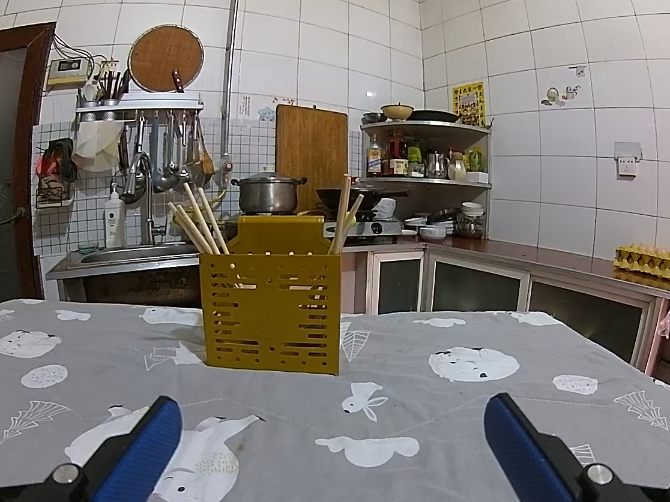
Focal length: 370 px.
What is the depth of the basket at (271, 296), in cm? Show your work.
Actual span ≈ 15.0 cm
Opposite edges: (201, 293), (340, 295)
Span in the image = √((340 − 201)² + (295 − 293)²) = 139 px
Distance from the camera = focal length × actual span ÷ span in the image = 370 × 15.0 ÷ 139 = 39.9 cm
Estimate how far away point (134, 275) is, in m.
1.113
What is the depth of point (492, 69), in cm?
174.7
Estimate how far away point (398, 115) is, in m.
1.857
